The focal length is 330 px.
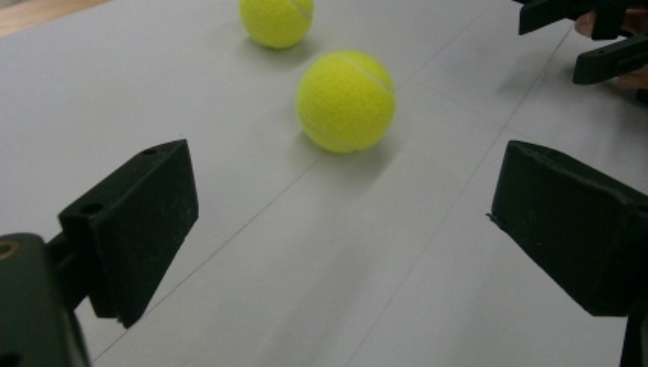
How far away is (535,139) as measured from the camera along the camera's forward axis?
271 mm

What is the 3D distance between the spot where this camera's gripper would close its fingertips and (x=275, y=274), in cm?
9.6

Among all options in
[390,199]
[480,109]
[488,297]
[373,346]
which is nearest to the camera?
[373,346]

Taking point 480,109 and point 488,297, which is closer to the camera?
point 488,297

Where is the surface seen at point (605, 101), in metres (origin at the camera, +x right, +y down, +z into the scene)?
(0.270, -0.078, 0.315)

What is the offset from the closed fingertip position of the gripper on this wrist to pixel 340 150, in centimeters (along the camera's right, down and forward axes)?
(0.6, -1.7, 11.3)

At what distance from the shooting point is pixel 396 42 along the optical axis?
34.6 centimetres

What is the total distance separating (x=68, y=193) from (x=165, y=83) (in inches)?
4.55

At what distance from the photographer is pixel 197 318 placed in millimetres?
163

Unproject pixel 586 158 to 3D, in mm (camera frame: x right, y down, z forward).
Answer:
(210, -20, 264)

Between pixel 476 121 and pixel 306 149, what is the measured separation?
14.8 centimetres

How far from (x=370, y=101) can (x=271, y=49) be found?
0.524 feet

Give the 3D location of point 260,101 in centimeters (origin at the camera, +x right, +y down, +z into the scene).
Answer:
(-5.1, -6.6, 26.7)

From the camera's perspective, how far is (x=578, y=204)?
0.227 feet

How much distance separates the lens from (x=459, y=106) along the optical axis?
289 mm

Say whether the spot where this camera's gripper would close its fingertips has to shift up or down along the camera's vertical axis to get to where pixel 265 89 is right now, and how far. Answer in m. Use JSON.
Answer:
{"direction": "up", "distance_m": 0.074}

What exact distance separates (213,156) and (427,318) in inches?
6.57

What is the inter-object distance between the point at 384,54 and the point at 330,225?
0.206 meters

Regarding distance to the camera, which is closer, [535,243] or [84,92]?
[535,243]

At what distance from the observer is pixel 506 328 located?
17.5 cm

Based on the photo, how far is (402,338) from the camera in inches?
6.57

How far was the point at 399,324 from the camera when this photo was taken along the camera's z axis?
0.171 meters

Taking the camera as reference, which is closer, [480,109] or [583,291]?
[583,291]

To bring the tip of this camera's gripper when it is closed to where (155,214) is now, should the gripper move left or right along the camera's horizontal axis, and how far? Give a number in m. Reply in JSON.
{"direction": "left", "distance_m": 0.043}

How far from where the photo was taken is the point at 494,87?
311mm

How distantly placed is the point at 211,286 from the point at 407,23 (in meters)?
0.344

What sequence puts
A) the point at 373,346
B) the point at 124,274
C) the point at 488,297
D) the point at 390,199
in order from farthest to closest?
the point at 390,199 → the point at 488,297 → the point at 373,346 → the point at 124,274
